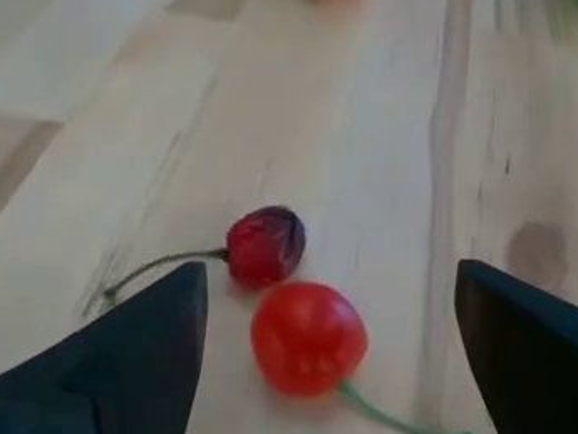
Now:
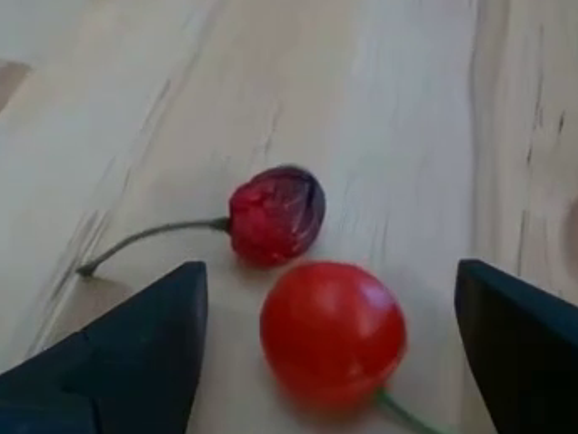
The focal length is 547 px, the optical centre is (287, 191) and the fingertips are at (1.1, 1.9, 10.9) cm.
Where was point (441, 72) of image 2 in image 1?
[407, 125]
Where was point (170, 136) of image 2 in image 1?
[179, 180]
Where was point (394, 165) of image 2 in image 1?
[365, 203]
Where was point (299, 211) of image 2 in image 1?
[283, 243]
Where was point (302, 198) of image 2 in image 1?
[286, 232]
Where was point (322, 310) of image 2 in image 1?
[300, 322]
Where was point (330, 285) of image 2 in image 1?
[307, 302]
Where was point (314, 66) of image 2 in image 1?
[300, 120]
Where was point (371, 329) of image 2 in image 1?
[339, 337]
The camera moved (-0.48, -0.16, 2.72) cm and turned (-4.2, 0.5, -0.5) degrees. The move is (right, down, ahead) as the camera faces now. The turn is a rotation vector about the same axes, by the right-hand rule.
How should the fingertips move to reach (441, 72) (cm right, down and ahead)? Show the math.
In image 1: (407, 125)
Lens distortion: small
Corrected for the turn = (407, 125) rotated by (4.2, -0.5, 0.5) degrees = (404, 85)
Parallax in x = 404 - 441 = -37 px
Pixels from centre = 404 - 287 = 117 px
Depth = (focal length × move right - pixels from centre × move ahead) / parallax = (547 × (-0.48) - 117 × 2.72) / (-37) = (-262.56 - 318.24) / (-37) = -580.8 / (-37) = 15.7 cm
Right of the camera = (x - centre x) × depth / focal length = (441 - 287) × 15.7 / 547 = 4.4 cm
Down from the camera = (y - centre y) × depth / focal length = (72 - 191) × 15.7 / 547 = -3.4 cm
From the fingertips = (right, down, depth) - fingertips = (4.4, -3.4, 15.7) - (1.1, 1.9, 10.9) = (3.3, -5.3, 4.8) cm
Would closing now pinch that exact spot? no
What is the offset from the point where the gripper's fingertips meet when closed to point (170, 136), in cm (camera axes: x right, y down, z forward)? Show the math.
In image 1: (179, 180)
Lens distortion: small
Corrected for the turn = (179, 180) rotated by (4.2, -0.5, 0.5) degrees = (174, 139)
Parallax in x = 174 - 170 = 4 px, too small to triangulate
Depth by eye ≈ 14.1 cm
Right of the camera = (x - centre x) × depth / focal length = (170 - 287) × 14.1 / 547 = -3.0 cm
Down from the camera = (y - centre y) × depth / focal length = (136 - 191) × 14.1 / 547 = -1.4 cm
From the fingertips = (right, down, depth) - fingertips = (-3.0, -1.4, 14.1) - (1.1, 1.9, 10.9) = (-4.1, -3.3, 3.2) cm
Would closing now pinch that exact spot? no
